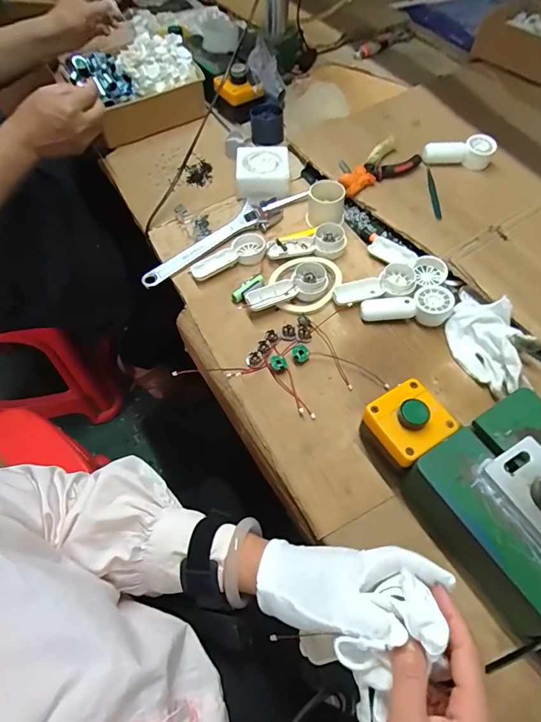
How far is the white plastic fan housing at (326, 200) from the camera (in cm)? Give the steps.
Edges: (325, 179), (325, 223)
True size across the view ≈ 6.4 cm
Size in pixels = 223 − 179 = 44 px
Focal length ≈ 430 px
Depth = focal length × true size ÷ size in pixels = 430 × 6.4 ÷ 44 = 62.5 cm
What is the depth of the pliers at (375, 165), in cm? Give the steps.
Edges: (346, 195), (419, 154)
True size across the view ≈ 13.1 cm
Size in pixels = √((419 − 346)² + (195 − 154)²) = 84 px
Depth = focal length × true size ÷ size in pixels = 430 × 13.1 ÷ 84 = 67.1 cm
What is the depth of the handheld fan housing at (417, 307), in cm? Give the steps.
Edges: (360, 306), (454, 306)
True size across the view ≈ 11.8 cm
Size in pixels = 454 − 360 = 94 px
Depth = focal length × true size ÷ size in pixels = 430 × 11.8 ÷ 94 = 54.0 cm
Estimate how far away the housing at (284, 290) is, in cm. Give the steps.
Edges: (245, 300), (335, 285)
True size across the view ≈ 11.9 cm
Size in pixels = √((335 − 245)² + (300 − 285)²) = 91 px
Depth = focal length × true size ÷ size in pixels = 430 × 11.9 ÷ 91 = 56.2 cm
